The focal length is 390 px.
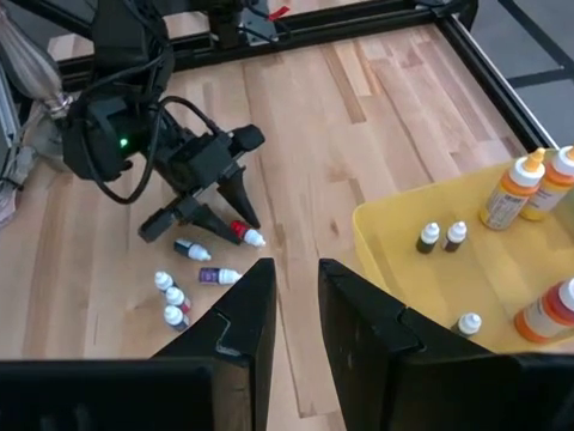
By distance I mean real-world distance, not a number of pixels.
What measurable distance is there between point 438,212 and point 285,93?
0.993ft

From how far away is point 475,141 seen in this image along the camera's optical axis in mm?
542

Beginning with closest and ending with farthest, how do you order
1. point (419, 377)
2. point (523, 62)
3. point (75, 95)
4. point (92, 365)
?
point (92, 365)
point (419, 377)
point (75, 95)
point (523, 62)

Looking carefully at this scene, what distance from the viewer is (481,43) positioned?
1.97 meters

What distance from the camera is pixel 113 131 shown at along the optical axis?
351mm

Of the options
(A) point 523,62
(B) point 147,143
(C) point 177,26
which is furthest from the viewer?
(A) point 523,62

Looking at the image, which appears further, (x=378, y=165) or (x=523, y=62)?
(x=523, y=62)

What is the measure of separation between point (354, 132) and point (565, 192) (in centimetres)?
26.2

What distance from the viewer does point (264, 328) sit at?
2.71 inches

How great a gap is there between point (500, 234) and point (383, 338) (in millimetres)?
459

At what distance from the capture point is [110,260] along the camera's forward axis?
47.5 cm

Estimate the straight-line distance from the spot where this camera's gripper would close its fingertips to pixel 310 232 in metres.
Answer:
0.37

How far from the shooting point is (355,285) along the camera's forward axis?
8.9 cm

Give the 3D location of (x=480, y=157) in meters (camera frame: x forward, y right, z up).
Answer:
(0.528, 0.256, 0.077)

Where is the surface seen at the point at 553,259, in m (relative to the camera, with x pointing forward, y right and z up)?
(0.444, 0.295, -0.048)

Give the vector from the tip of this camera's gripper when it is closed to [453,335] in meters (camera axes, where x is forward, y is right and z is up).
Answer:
(-0.042, 0.024, -0.003)

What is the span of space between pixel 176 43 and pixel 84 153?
1.351ft

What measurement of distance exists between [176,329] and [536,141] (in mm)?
506

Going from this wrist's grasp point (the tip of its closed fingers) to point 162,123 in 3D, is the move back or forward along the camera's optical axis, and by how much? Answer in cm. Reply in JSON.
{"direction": "forward", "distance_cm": 28.5}

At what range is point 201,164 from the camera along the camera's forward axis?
384 millimetres

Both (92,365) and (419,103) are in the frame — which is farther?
(419,103)

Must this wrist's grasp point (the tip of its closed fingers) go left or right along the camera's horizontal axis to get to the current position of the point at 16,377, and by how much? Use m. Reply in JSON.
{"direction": "left", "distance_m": 0.029}

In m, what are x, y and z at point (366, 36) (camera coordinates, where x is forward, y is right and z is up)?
(0.690, 0.140, 0.316)

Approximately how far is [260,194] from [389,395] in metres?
0.46

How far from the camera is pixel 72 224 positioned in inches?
20.00

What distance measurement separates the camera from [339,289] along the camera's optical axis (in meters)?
0.09
